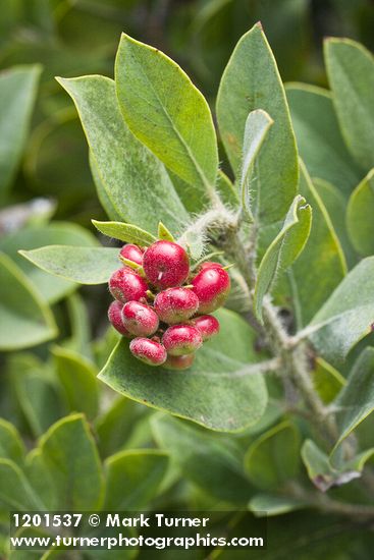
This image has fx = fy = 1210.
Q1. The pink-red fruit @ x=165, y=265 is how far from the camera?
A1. 21.8 cm.

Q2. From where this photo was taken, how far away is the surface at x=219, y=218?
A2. 23.4 cm.

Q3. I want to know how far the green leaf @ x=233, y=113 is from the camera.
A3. 24.4 cm.

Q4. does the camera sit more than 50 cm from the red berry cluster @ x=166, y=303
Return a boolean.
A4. False

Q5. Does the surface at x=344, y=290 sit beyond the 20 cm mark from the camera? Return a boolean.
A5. True

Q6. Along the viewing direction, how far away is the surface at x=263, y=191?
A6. 24.8 cm.

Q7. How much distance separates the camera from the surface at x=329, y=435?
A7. 26.6 cm.

